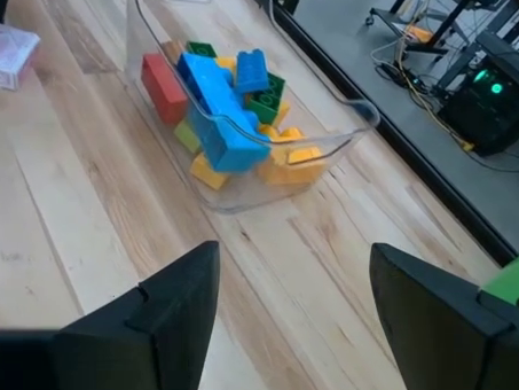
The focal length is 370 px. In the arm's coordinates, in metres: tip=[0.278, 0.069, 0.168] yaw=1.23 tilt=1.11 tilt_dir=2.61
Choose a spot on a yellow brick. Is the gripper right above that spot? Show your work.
Yellow brick: at (211, 178)
Spot straight below the gripper: below the picture
Gap right in the picture: about 0.005 m
Gap up in the picture: about 0.185 m
Picture right, in the arm's axes = (cos(yaw), sin(yaw)) = (cos(1.23), sin(1.23)) = (0.334, 0.942)
Picture up, in the arm's axes = (-sin(yaw), cos(yaw)) = (-0.942, 0.334)
Move = gap right * picture right + gap up * picture up = 0.005 * (0.334, 0.942) + 0.185 * (-0.942, 0.334) = (-0.173, 0.067) m
Goal = tip + move = (0.278, 0.069) + (-0.173, 0.067) = (0.105, 0.136) m
Length of the move = sqrt((-0.173)^2 + 0.067^2) = 0.186 m
Lined up (within 0.02 m)? 0.186 >= 0.02, so no
